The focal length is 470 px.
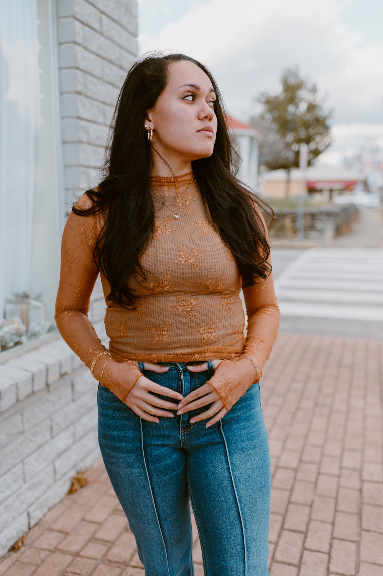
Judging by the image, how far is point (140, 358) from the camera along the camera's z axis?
144 cm

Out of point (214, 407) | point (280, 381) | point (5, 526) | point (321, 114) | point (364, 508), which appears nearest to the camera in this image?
point (214, 407)

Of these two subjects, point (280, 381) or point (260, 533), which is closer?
point (260, 533)

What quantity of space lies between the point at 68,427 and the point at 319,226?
16286 mm

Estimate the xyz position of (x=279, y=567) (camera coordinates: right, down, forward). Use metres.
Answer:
(0.43, 1.38, 2.34)

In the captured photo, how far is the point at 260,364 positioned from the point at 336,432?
2640 mm

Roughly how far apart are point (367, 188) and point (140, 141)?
8448 centimetres

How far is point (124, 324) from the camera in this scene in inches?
58.1

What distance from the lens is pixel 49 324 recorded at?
2.98 meters

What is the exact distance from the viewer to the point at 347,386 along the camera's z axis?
15.4 feet

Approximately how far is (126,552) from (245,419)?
4.74ft

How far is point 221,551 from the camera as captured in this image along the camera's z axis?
1.37 metres

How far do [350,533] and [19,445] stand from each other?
6.01 feet

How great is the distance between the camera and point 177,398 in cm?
136

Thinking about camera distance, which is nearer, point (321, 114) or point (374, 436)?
point (374, 436)

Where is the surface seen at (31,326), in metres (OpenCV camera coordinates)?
(-0.97, 0.23, 2.87)

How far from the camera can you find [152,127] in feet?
5.18

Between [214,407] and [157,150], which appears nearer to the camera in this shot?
[214,407]

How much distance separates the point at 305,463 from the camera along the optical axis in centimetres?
330

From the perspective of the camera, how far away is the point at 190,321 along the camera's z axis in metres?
1.42

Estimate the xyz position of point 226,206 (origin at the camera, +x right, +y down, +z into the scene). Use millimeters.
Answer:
(118, -273, 1587)

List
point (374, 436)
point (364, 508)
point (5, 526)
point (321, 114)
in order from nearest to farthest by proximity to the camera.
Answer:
point (5, 526)
point (364, 508)
point (374, 436)
point (321, 114)

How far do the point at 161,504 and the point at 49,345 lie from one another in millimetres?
1598
